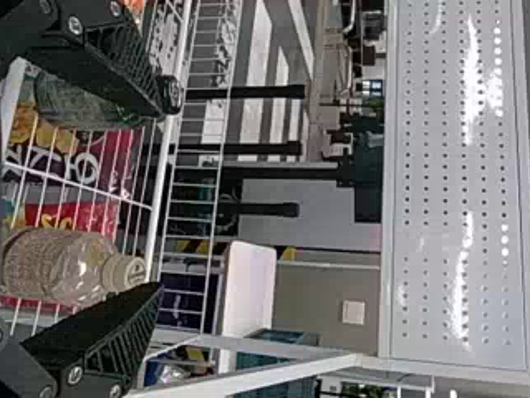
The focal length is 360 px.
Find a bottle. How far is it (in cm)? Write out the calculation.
Position in the image: (65, 267)
Edge pixels: (69, 304), (76, 233)
Span in the image = sqrt((76 - 69)^2 + (304 - 233)^2) = 71 px
True span ≈ 5.5 cm
Distance from the camera = focal length * true span / span in the image = 360 * 5.5 / 71 = 27.9 cm
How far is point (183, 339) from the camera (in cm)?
45.3
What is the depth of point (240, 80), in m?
3.320
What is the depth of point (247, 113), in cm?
350.2
